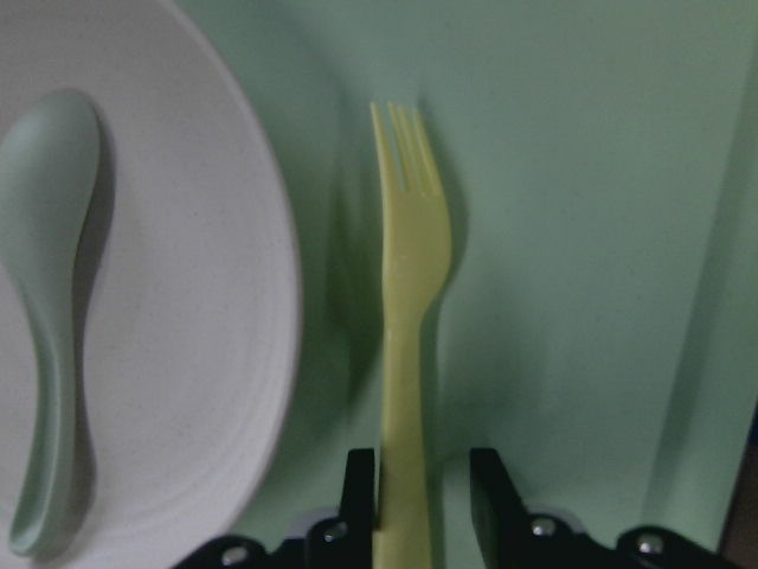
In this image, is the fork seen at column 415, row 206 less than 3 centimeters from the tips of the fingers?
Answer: no
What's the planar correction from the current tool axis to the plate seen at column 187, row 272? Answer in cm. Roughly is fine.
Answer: left 7 centimeters / up 6 centimeters
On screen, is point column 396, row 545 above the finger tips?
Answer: no
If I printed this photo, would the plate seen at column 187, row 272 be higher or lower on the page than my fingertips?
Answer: higher
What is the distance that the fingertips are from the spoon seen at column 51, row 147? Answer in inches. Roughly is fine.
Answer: around 6 inches
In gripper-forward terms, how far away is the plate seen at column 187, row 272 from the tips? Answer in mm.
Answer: around 12 millimeters
